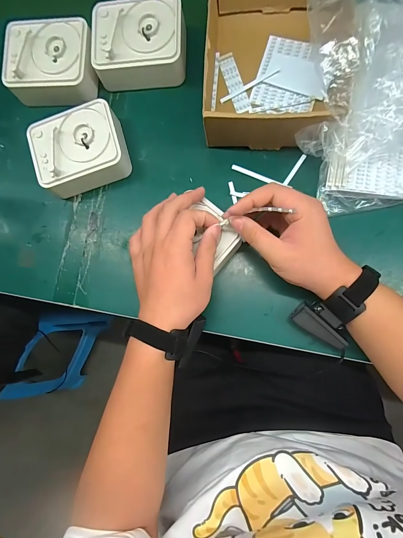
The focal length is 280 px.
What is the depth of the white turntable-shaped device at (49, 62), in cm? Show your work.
Edge pixels: (1, 77), (98, 77)
Real size ≈ 14.3 cm
Size in pixels = 98 - 1 = 97 px
Distance from the camera = focal length * real size / size in pixels = 280 * 14.3 / 97 = 41.3 cm
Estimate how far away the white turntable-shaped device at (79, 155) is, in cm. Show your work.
Edge pixels: (33, 166), (123, 135)
Real size ≈ 13.8 cm
Size in pixels = sqrt((123 - 33)^2 + (166 - 135)^2) = 95 px
Distance from the camera = focal length * real size / size in pixels = 280 * 13.8 / 95 = 40.7 cm
